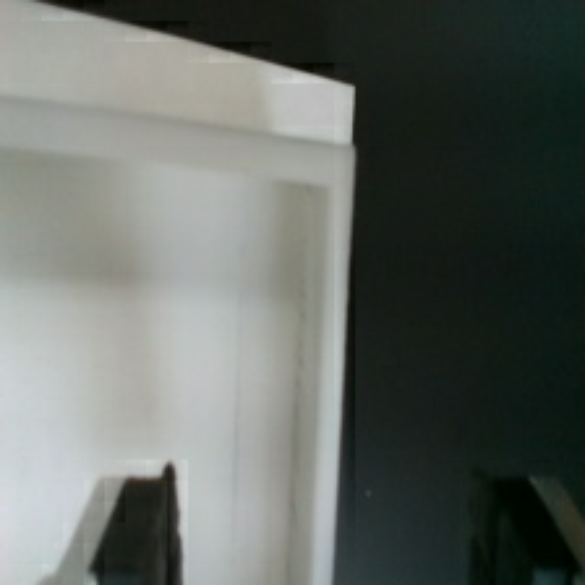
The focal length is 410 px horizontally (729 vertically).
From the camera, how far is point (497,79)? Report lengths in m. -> 0.203 m
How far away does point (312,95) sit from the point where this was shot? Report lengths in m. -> 0.169 m
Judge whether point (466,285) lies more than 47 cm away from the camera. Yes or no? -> no
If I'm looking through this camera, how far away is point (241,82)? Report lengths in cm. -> 16.4 cm
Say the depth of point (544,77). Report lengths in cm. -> 20.8 cm
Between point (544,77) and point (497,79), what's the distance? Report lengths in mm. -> 27 mm
